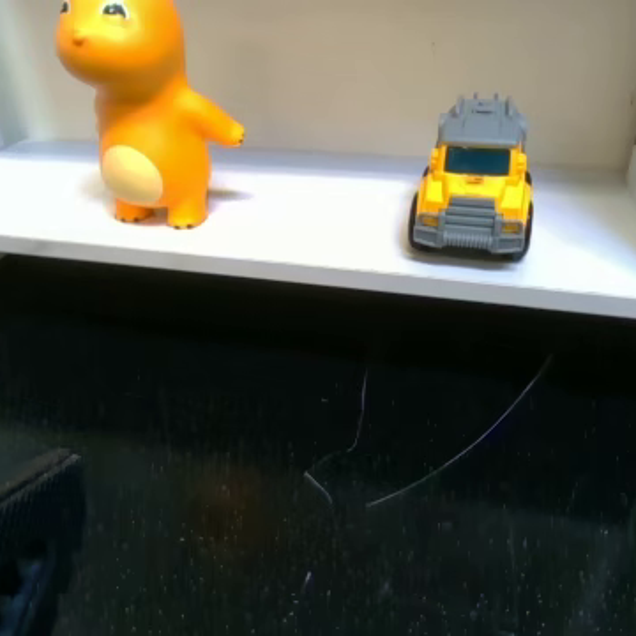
Q1. If this photo were printed and then turned round through a full circle, which side would the truck be on, left or right?
A1. right

Q2. Sorting detections by x ascending, would the truck come before or after an object sitting exactly at the image centre?
A2. after

